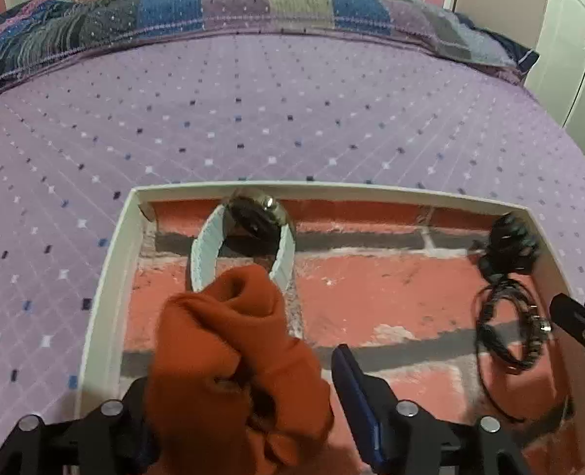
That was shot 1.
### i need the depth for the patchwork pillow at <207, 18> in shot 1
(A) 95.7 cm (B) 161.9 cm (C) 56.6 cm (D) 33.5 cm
(C) 56.6 cm

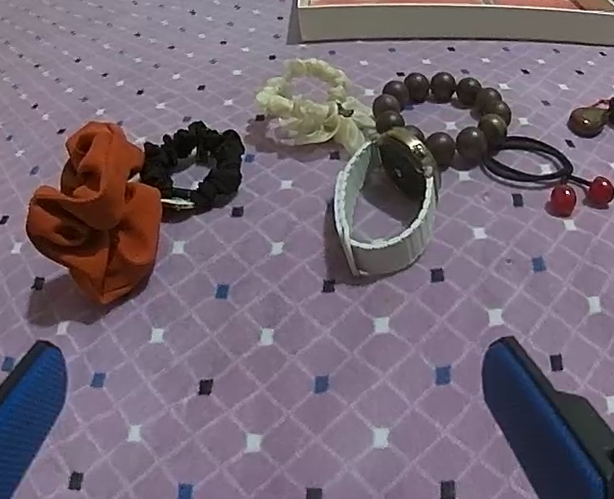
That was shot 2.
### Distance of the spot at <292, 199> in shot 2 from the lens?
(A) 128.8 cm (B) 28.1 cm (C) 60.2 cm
(B) 28.1 cm

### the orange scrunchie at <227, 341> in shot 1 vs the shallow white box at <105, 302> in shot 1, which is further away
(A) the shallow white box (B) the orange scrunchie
(A) the shallow white box

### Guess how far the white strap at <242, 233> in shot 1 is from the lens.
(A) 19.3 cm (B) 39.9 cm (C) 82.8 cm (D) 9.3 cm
(A) 19.3 cm

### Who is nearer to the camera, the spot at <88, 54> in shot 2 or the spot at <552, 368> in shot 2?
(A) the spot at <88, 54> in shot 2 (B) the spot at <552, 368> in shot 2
(B) the spot at <552, 368> in shot 2

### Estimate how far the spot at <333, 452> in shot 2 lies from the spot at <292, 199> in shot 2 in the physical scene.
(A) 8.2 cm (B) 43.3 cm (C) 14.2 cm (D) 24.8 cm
(C) 14.2 cm

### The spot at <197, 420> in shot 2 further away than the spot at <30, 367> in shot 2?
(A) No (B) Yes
(B) Yes

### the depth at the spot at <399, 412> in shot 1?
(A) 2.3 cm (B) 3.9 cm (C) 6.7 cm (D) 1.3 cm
(C) 6.7 cm

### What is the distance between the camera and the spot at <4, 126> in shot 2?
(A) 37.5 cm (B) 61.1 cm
(A) 37.5 cm

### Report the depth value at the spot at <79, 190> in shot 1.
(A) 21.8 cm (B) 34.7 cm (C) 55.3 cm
(A) 21.8 cm

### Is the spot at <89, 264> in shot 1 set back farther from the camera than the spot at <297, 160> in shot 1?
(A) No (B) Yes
(A) No

